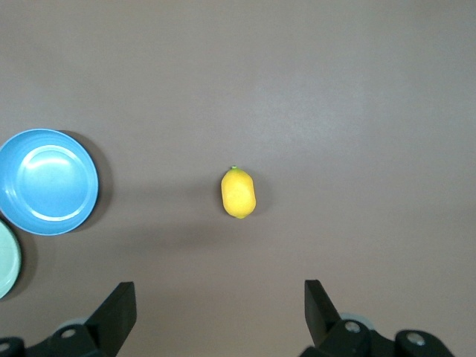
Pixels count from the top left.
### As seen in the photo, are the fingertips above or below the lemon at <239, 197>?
The fingertips appear below the lemon at <239, 197> in the photo.

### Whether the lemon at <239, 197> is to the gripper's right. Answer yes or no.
yes

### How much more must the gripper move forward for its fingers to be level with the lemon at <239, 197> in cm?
In the gripper's forward direction, the gap from the tips to the lemon at <239, 197> measures 31.3 cm.

